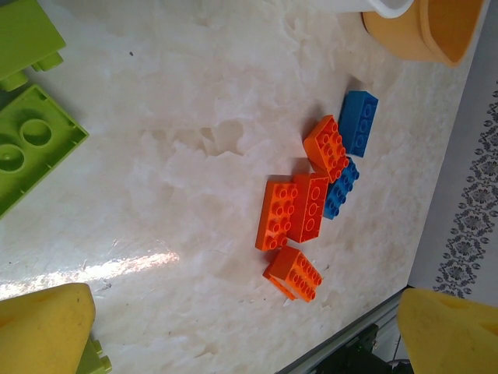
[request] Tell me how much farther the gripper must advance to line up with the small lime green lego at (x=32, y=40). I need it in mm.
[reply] about 57 millimeters
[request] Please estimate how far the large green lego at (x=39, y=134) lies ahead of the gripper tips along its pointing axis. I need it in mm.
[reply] about 69 millimeters
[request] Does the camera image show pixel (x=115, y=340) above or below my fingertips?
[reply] below
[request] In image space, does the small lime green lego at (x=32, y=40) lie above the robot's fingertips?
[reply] yes
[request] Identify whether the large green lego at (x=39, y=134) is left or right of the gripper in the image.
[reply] left
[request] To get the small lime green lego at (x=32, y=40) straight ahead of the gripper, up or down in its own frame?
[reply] up
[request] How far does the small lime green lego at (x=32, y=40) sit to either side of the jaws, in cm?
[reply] left: 8.1 centimeters
